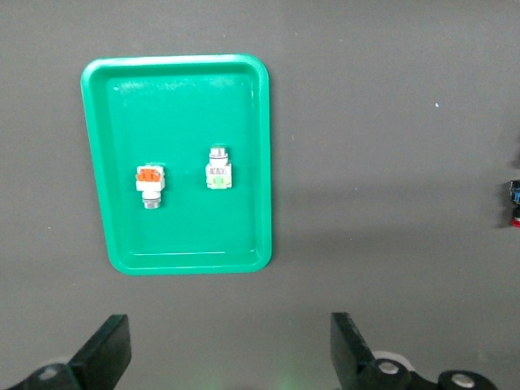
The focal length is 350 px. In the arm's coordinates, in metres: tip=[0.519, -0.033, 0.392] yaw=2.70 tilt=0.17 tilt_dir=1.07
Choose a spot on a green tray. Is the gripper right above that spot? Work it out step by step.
Green tray: pixel (158, 111)
Going straight down, the gripper lands at: (248, 182)
Gap right in the picture ≈ -0.134 m
Gap up in the picture ≈ 0.112 m
Picture right, in the arm's axes = (cos(yaw), sin(yaw)) = (cos(2.70), sin(2.70)) = (-0.904, 0.427)
Picture up, in the arm's axes = (-sin(yaw), cos(yaw)) = (-0.427, -0.904)
Move = gap right × picture right + gap up × picture up = -0.134 × (-0.904, 0.427) + 0.112 × (-0.427, -0.904) = (0.073, -0.158) m
Target = tip + move = (0.519, -0.033) + (0.073, -0.158) = (0.592, -0.191) m
Distance to move = √(0.073² + (-0.158)²) = 0.174 m
Lined up (within 0.02 m)? 0.174 ≥ 0.02, so no
